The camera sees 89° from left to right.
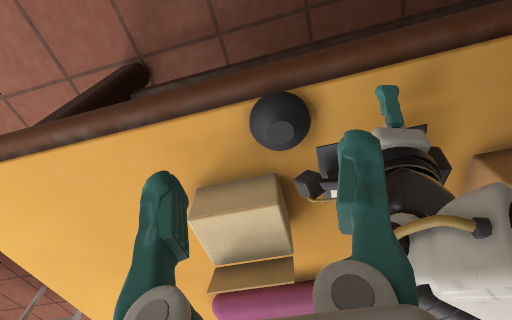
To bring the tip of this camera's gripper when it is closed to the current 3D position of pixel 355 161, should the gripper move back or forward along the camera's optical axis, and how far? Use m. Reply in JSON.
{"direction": "back", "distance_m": 0.027}

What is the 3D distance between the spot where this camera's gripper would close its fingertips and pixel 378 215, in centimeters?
6.0

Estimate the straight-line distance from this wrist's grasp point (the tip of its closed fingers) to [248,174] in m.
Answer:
0.328

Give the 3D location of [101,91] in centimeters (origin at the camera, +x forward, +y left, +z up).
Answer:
(84.6, 50.0, 22.2)

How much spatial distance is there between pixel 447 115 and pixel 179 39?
1016 millimetres

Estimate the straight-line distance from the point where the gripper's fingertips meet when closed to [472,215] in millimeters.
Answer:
116

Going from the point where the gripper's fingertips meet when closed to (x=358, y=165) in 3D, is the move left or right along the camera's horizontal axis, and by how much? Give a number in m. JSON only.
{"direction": "right", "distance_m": 0.036}

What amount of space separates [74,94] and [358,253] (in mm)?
1485

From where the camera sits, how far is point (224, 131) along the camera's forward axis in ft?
1.320

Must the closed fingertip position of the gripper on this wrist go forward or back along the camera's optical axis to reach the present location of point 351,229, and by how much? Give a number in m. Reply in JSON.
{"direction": "back", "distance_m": 0.034}

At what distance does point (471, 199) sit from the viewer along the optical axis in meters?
0.141

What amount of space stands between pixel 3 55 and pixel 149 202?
1526 mm

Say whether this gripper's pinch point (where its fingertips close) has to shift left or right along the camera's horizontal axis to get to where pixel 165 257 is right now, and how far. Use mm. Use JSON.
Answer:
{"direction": "left", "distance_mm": 32}

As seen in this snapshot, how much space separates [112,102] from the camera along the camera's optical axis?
882 mm

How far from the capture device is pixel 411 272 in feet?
0.204

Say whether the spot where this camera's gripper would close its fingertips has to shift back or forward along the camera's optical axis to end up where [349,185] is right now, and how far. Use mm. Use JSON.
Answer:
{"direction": "back", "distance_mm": 35}

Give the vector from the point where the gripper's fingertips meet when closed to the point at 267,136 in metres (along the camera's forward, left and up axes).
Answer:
(0.242, -0.015, 0.037)

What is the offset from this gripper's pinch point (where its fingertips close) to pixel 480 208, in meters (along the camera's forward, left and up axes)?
(0.011, -0.115, -0.021)

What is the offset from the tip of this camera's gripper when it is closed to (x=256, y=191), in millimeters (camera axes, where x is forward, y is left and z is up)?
(297, 0, -46)

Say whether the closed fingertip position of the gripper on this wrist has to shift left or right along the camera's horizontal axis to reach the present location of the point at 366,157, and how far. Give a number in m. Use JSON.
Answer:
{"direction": "right", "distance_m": 0.040}
